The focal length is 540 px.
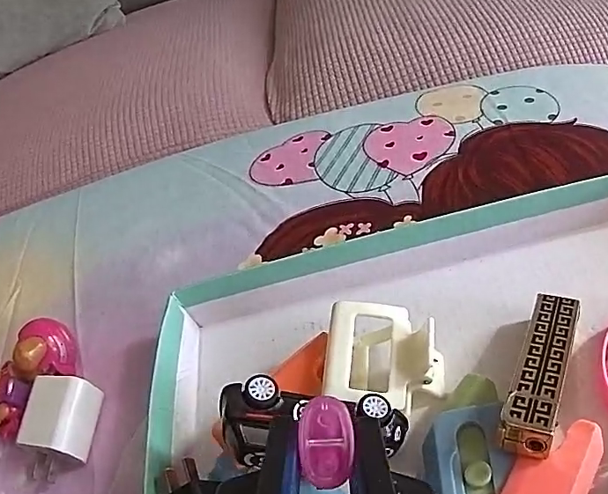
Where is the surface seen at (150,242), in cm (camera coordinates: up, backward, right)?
(0.4, -36.4, -10.6)

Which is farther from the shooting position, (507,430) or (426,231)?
(426,231)

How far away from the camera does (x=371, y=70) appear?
0.49m

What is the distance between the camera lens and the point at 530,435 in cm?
17.0

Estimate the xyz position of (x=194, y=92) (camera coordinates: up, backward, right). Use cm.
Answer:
(16.6, -55.6, -11.7)

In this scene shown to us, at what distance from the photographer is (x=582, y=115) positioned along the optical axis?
1.089 feet

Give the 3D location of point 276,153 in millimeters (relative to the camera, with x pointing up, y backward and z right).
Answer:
(69, -398, -21)

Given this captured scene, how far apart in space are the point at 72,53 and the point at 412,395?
76.6 centimetres

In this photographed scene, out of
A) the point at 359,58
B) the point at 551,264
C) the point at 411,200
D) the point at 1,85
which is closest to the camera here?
the point at 551,264

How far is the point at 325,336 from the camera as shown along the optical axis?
0.794 ft

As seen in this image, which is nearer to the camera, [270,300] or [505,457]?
[505,457]

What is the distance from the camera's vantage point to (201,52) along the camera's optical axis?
0.64 metres

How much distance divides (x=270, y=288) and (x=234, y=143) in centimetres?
18.6

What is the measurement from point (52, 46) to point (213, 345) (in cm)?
73.1

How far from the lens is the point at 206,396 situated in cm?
26.6

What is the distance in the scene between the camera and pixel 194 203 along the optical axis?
15.00 inches

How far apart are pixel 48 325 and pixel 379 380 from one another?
0.20 meters

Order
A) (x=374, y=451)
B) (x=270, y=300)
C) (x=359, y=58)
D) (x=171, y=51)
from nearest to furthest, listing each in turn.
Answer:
(x=374, y=451)
(x=270, y=300)
(x=359, y=58)
(x=171, y=51)

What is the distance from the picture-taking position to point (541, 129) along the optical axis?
333 mm

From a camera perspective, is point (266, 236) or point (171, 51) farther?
point (171, 51)

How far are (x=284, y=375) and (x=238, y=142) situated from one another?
0.24 metres

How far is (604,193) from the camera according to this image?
0.25 meters

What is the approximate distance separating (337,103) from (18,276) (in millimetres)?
316
